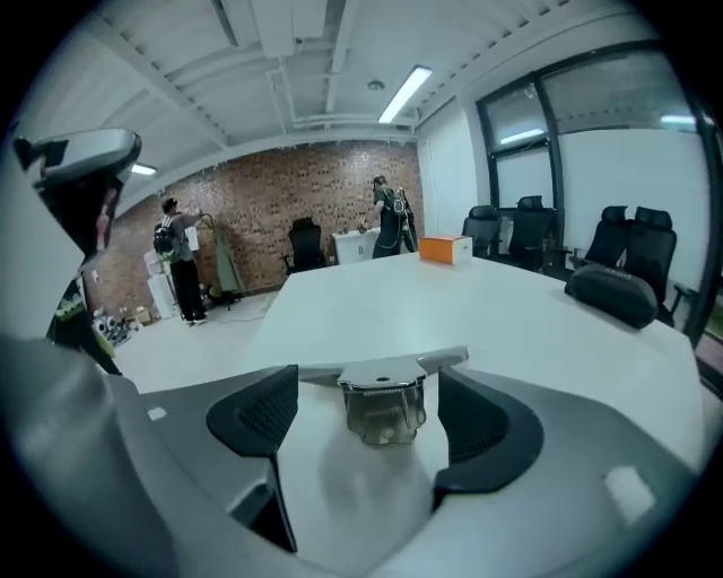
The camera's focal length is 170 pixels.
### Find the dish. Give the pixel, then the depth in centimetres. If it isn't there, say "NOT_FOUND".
NOT_FOUND

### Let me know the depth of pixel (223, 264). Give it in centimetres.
Around 212 cm.

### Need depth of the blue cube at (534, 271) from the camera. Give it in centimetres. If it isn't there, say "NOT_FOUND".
NOT_FOUND

